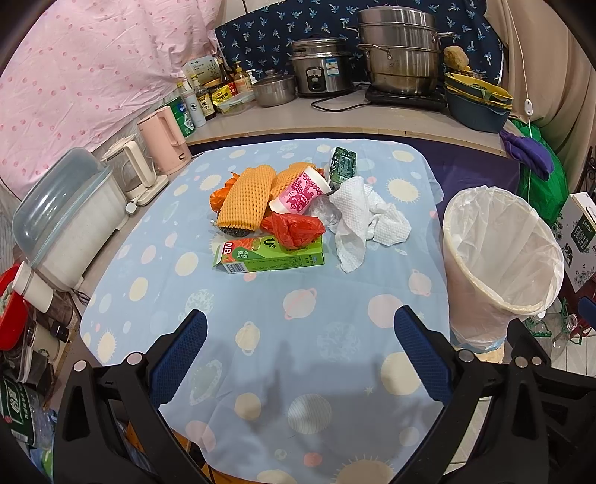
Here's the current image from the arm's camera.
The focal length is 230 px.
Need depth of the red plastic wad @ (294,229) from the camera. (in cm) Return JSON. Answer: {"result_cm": 28.3}
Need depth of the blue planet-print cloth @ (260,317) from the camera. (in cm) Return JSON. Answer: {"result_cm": 28.3}
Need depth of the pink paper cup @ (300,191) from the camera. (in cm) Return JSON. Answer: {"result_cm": 32.4}
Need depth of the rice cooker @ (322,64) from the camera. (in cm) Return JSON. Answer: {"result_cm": 66.6}
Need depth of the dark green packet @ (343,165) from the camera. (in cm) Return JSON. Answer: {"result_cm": 38.4}
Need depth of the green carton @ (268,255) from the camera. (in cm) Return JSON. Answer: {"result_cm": 31.1}
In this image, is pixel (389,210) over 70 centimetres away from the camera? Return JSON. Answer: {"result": false}
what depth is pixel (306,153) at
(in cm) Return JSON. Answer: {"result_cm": 52.7}
